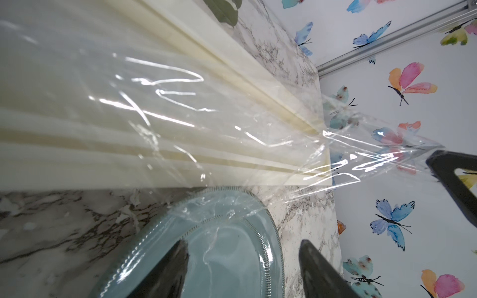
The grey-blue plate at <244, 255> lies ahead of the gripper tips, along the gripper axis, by 5.9 centimetres.
